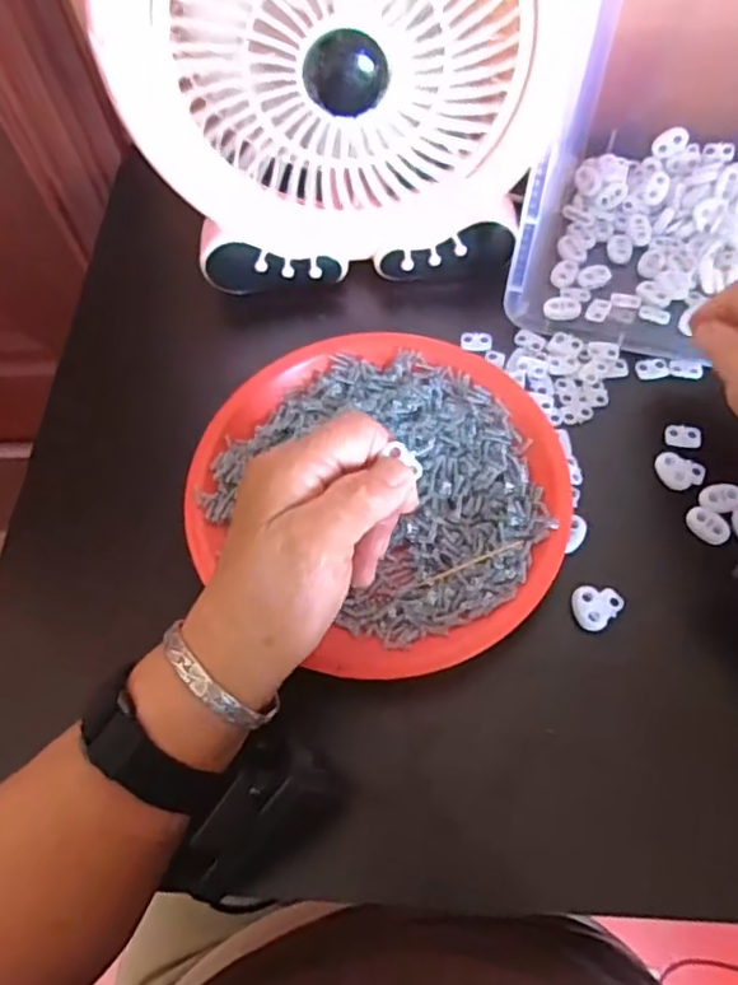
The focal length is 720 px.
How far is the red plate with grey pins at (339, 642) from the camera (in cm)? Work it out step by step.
Edge pixels: (183, 506), (572, 506)
Actual span ~ 21.1 cm
Span in the image = 572 - 183 = 389 px
Depth = focal length * actual span / span in the image = 720 * 21.1 / 389 = 39.1 cm
